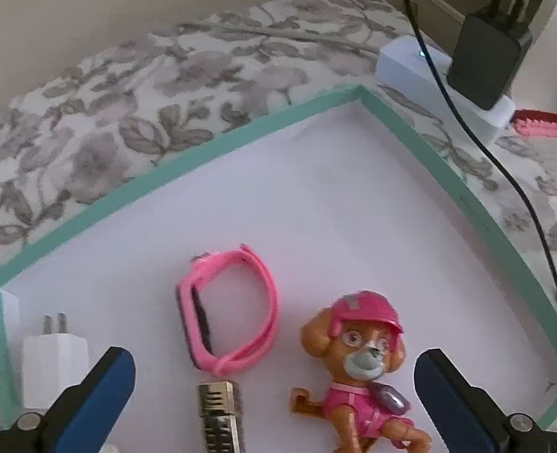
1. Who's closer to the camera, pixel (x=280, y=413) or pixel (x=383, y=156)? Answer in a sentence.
That's pixel (x=280, y=413).
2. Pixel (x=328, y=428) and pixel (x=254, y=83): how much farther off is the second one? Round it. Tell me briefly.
Roughly 12 centimetres.
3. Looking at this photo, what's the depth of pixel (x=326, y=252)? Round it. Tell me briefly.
About 18 centimetres from the camera.
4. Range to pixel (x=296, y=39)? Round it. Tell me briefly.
About 29 centimetres from the camera.
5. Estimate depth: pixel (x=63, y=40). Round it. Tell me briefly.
33 centimetres.
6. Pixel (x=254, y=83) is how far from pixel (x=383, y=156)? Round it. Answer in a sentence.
That's roughly 12 centimetres.
